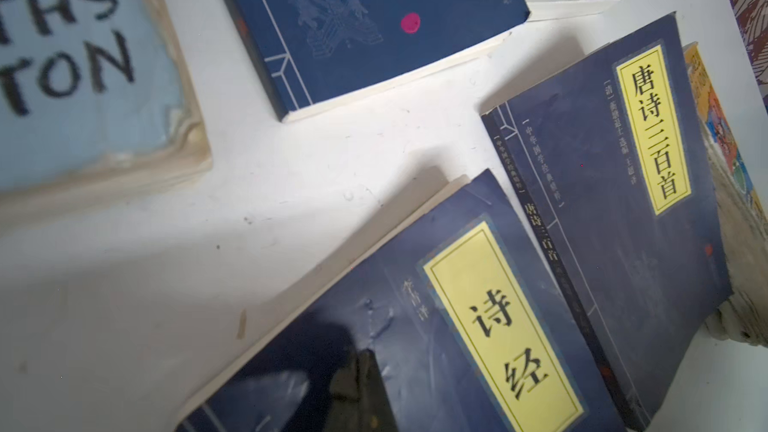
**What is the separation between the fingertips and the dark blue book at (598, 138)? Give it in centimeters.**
17.9 cm

